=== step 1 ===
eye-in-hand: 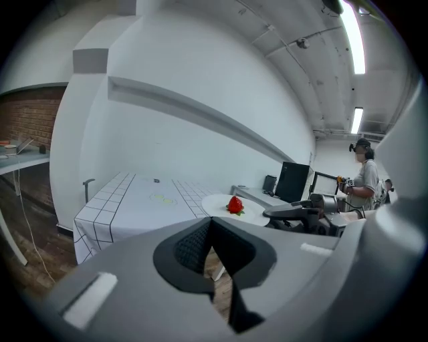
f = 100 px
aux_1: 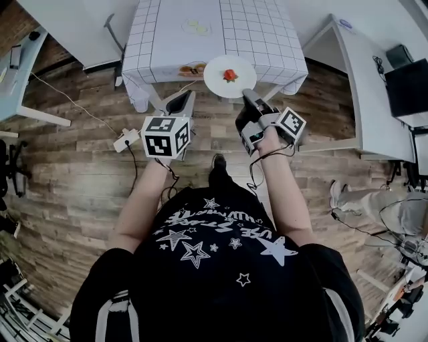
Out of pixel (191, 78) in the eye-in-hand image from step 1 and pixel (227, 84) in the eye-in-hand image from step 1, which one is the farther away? pixel (227, 84) in the eye-in-hand image from step 1
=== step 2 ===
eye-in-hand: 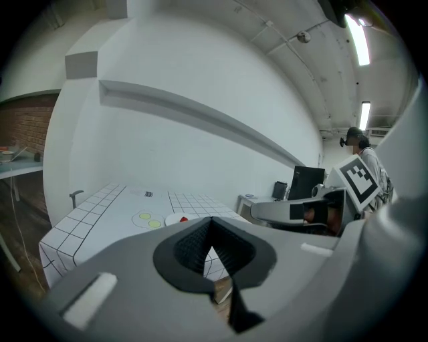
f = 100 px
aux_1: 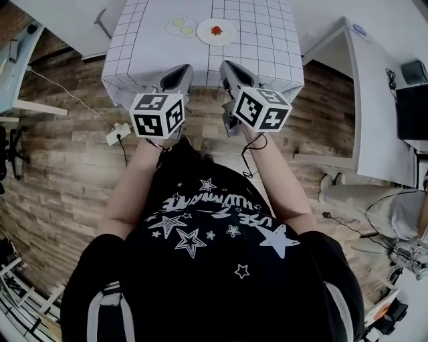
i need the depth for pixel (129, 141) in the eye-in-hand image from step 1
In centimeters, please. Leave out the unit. 49.5
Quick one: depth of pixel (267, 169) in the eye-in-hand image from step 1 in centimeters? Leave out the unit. 116.8
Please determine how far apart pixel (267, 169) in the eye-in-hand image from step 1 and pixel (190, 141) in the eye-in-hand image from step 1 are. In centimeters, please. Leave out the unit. 98.2
